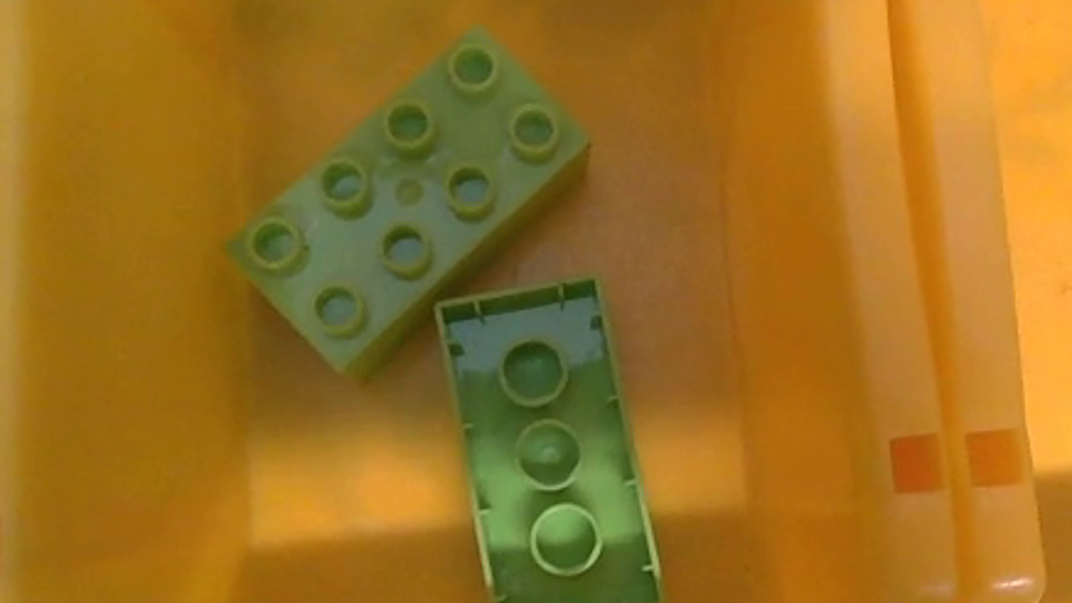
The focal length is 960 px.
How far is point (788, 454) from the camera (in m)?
0.16
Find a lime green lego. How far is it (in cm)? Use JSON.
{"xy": [414, 200], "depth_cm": 17.5}
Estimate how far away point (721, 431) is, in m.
0.19
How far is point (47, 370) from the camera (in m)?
0.12
